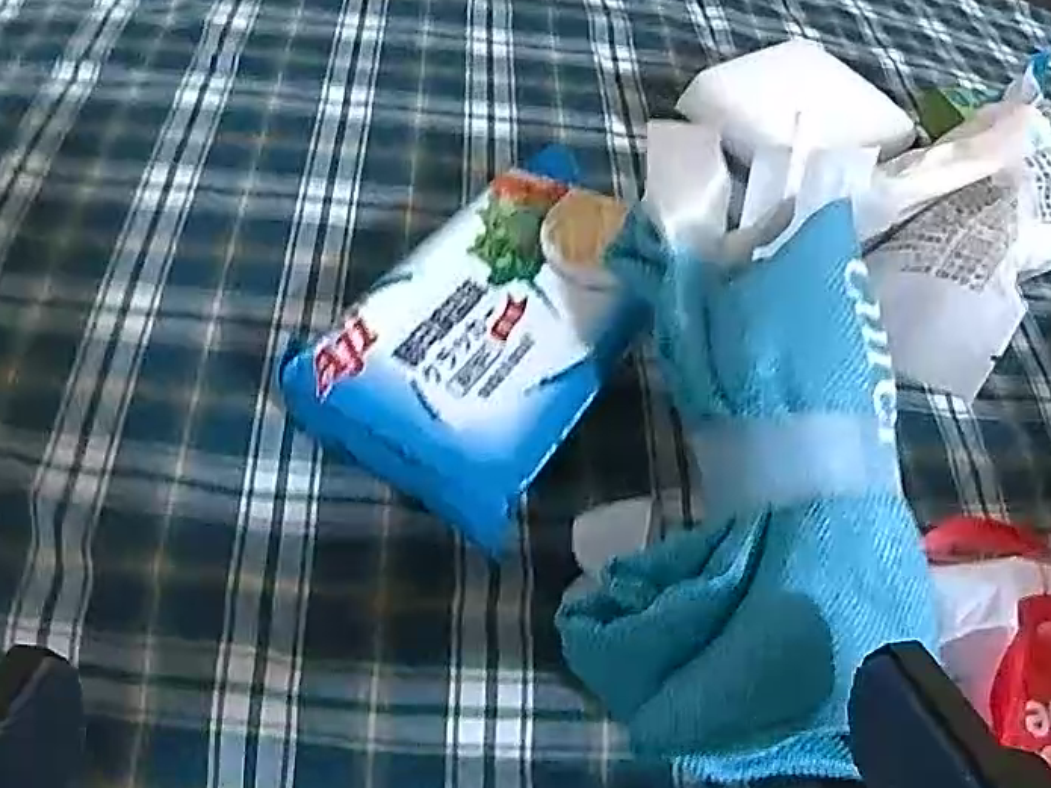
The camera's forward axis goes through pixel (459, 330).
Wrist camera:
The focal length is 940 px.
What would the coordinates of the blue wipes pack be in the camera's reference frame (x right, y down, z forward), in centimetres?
(-0.4, -0.3, 16.5)
